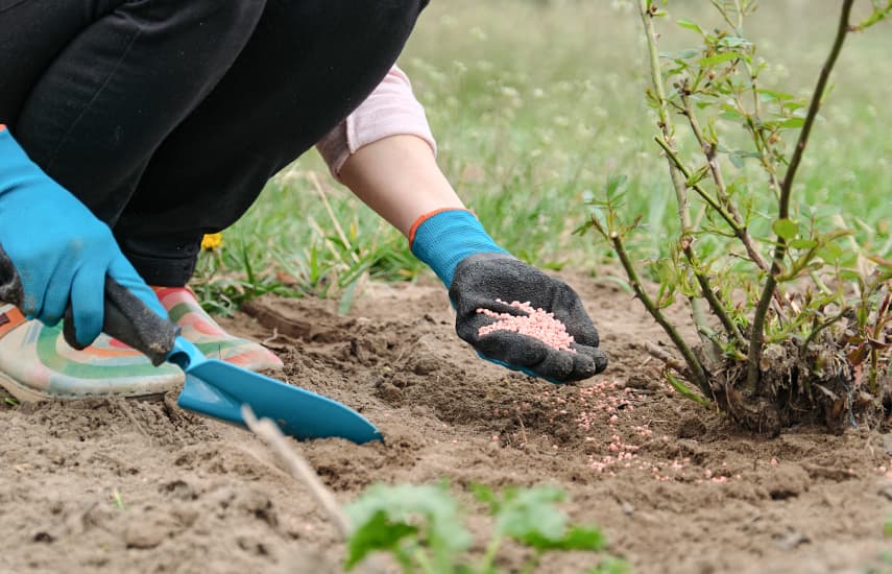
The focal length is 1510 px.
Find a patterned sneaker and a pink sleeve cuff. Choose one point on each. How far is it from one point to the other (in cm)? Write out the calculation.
Patterned sneaker: at (213, 332), depth ≈ 145.2 cm
Pink sleeve cuff: at (378, 121), depth ≈ 150.0 cm
Difference in the image plane ≈ 26.0 cm
Depth difference = 150.0 - 145.2 = 4.8 cm
Straight-line distance = sqrt(difference in the image plane^2 + depth difference^2) = sqrt(26.0^2 + 4.8^2) = 26.4 cm
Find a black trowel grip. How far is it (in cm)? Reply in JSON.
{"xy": [129, 324], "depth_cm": 121.9}
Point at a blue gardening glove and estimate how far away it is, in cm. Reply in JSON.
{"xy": [504, 283], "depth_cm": 141.2}
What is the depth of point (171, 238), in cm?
148.4
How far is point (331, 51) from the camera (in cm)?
137.1
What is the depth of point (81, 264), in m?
1.224
